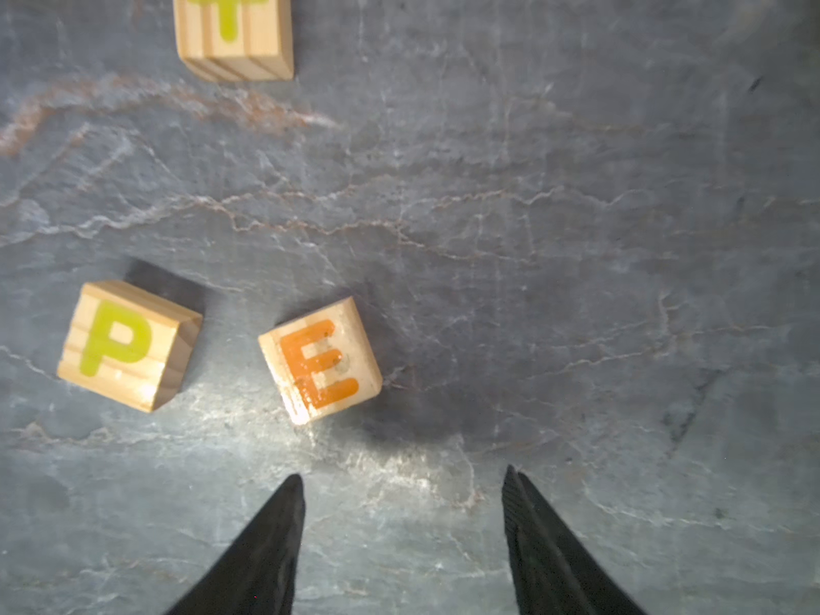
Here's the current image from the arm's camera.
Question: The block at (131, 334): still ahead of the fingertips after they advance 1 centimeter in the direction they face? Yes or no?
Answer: Yes.

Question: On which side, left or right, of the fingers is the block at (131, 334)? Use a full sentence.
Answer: The block at (131, 334) is positioned to the gripper's left.

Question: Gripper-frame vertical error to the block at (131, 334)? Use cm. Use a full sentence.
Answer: Aligning the fingers with the block at (131, 334), as seen in the wrist camera, takes a vertical move of 3.3 centimeters up.

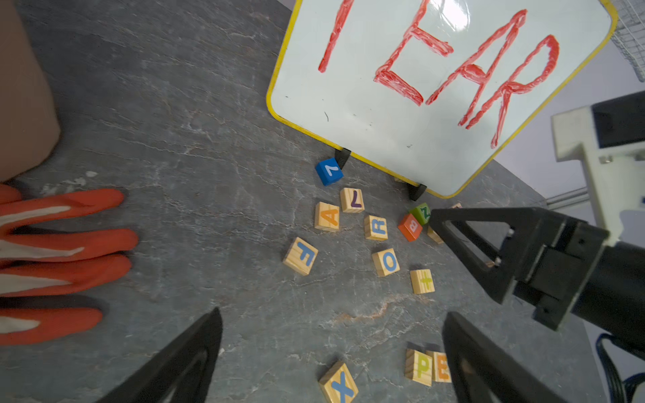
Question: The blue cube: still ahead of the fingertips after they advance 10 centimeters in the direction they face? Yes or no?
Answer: Yes.

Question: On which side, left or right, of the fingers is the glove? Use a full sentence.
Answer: The glove is positioned to the gripper's left.

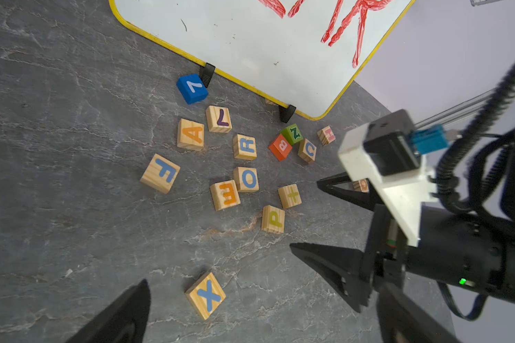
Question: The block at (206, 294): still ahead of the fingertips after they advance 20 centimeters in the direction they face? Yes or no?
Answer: No.

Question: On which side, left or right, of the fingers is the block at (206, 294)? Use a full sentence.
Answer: The block at (206, 294) is positioned to the gripper's left.

